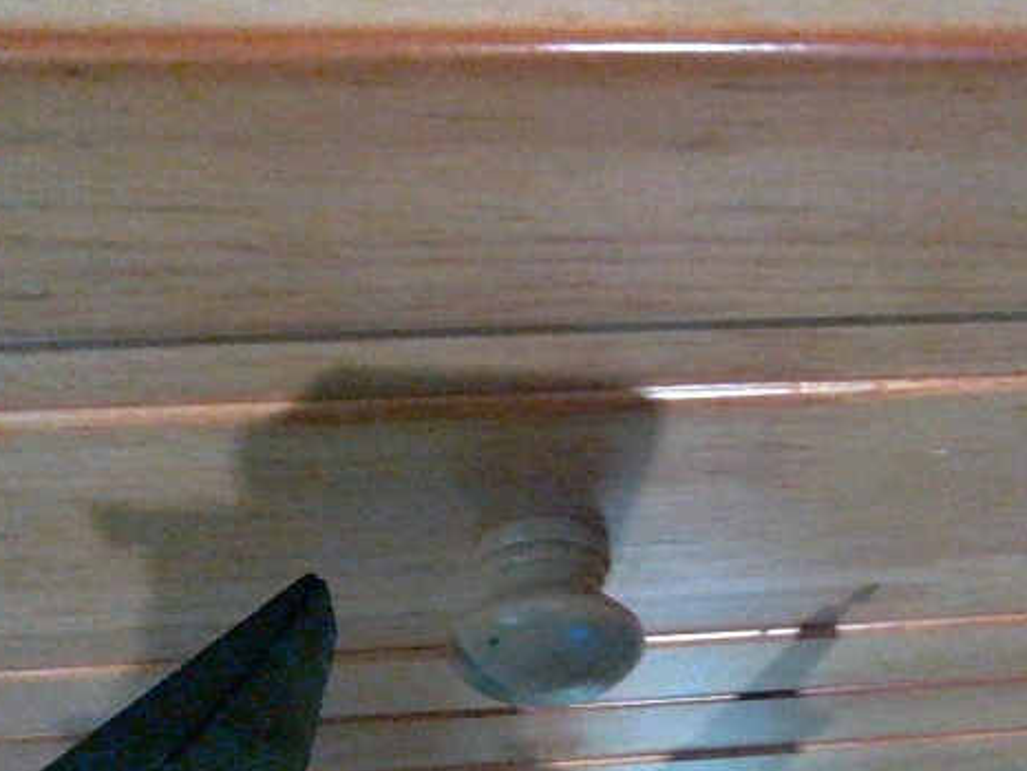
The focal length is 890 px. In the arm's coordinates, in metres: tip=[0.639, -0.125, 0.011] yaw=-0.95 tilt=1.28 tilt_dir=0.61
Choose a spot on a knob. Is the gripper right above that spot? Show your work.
Knob: at (548, 619)
Spot straight below the gripper: (678, 630)
Gap right in the picture ≈ -0.016 m
Gap up in the picture ≈ -0.002 m
Picture right, in the arm's axes = (cos(yaw), sin(yaw)) = (cos(-0.95), sin(-0.95)) = (0.582, -0.813)
Picture up, in the arm's axes = (-sin(yaw), cos(yaw)) = (0.813, 0.582)
Move = gap right × picture right + gap up × picture up = -0.016 × (0.582, -0.813) + (-0.002) × (0.813, 0.582) = (-0.011, 0.012) m
Goal = tip + move = (0.639, -0.125) + (-0.011, 0.012) = (0.628, -0.113) m
Distance to move = √((-0.011)² + 0.012²) = 0.016 m
Lined up (within 0.02 m)? 0.016 < 0.02, so yes
